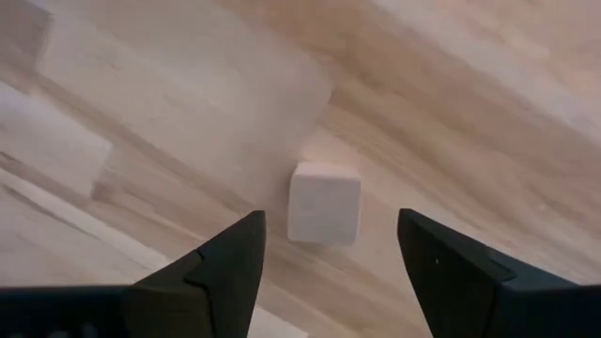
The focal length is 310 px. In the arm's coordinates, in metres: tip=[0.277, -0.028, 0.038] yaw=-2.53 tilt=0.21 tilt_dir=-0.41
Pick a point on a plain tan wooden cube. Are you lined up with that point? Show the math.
Plain tan wooden cube: at (324, 207)
Where the gripper would land: (335, 207)
Error right in the picture ~ -0.004 m
Error up in the picture ~ 0.001 m
Picture right, in the arm's axes = (cos(yaw), sin(yaw)) = (cos(-2.53), sin(-2.53)) = (-0.819, -0.574)
Picture up, in the arm's axes = (-sin(yaw), cos(yaw)) = (0.574, -0.819)
Move = error right * picture right + error up * picture up = -0.004 * (-0.819, -0.574) + 0.001 * (0.574, -0.819) = (0.004, 0.001) m
New position = tip + move = (0.277, -0.028) + (0.004, 0.001) = (0.281, -0.027) m
Length of the move = sqrt(0.004**2 + 0.001**2) = 0.004 m
Lined up (within 0.02 m)? 0.004 < 0.02, so yes
